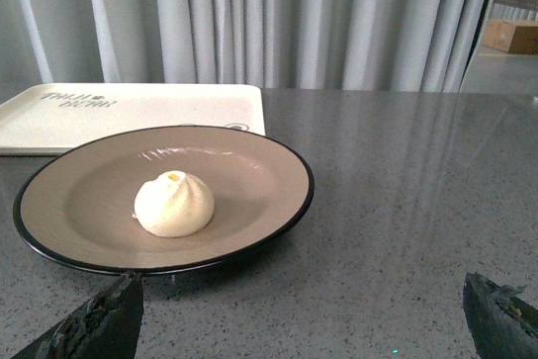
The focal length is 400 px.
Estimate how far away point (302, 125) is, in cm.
56.4
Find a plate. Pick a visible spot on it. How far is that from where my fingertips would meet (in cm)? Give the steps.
Where the fingertips would meet: pixel (294, 284), depth ≈ 10.0 cm
Plate: pixel (253, 177), depth ≈ 35.1 cm
Forward = object depth - fingertip depth = 35.1 - 10.0 = 25.1 cm
Right of the fingertips ≈ -1.7 cm
Down from the fingertips ≈ -3.9 cm
Total distance = √(forward² + right² + down²) = √(25.1² + (-1.7)² + (-3.9)²) = 25.5 cm
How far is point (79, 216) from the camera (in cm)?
29.5
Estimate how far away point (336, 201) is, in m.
0.379
